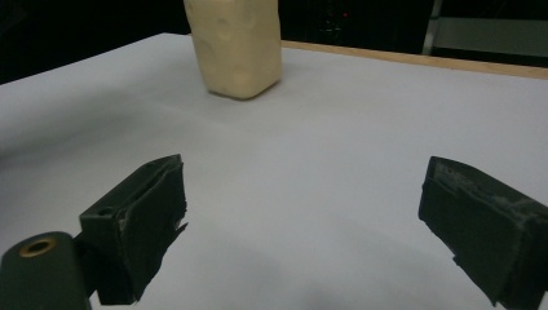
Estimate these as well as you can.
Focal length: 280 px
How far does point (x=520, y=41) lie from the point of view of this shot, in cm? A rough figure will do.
Roughly 127 cm.
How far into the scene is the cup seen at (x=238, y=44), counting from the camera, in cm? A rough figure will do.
Roughly 29 cm.
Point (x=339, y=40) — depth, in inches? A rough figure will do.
Roughly 73 in.
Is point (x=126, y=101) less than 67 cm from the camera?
Yes.
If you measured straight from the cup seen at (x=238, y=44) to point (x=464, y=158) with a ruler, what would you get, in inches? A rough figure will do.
Roughly 9 in.
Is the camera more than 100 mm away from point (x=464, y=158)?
Yes.
